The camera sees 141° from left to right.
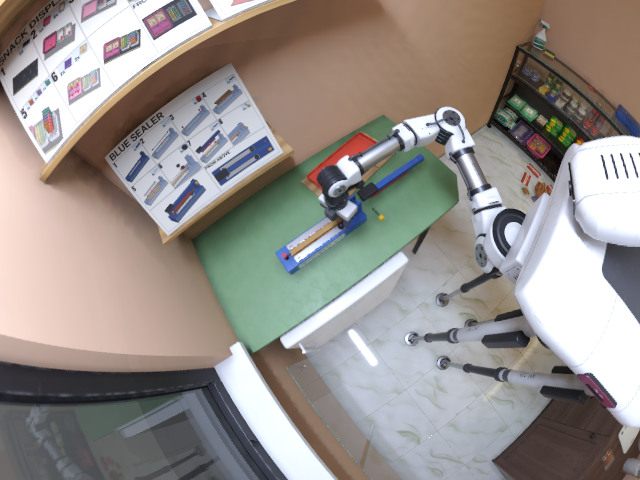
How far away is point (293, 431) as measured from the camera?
24.62 inches

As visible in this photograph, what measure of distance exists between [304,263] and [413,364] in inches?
44.94

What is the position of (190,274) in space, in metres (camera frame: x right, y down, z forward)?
(-0.458, 0.122, 0.838)

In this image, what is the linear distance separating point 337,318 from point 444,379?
3.524 feet

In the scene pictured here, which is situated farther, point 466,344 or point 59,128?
point 466,344

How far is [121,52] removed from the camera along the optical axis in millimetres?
281

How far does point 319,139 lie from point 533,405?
2.258 m

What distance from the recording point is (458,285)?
63.77 inches

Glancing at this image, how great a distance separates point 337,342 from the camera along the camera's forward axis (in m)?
1.620

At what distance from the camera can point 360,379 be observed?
1503 millimetres

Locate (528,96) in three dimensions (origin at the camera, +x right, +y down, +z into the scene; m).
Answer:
(2.013, -1.386, 1.665)

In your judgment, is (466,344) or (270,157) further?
(466,344)

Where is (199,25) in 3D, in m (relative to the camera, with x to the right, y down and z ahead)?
(-0.218, -0.388, 0.321)

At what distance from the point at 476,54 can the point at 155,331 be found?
198.5 centimetres

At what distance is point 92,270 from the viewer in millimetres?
373

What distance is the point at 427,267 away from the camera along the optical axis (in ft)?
5.601

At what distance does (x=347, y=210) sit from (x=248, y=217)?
48.8cm

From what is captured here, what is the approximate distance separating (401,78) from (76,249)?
51.91 inches

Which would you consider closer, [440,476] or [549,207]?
[549,207]

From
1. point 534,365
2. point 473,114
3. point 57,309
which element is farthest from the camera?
point 473,114

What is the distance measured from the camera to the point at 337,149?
3.481ft

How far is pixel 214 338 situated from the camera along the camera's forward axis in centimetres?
70.5

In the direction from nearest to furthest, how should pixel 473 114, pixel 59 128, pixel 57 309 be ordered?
pixel 57 309 → pixel 59 128 → pixel 473 114
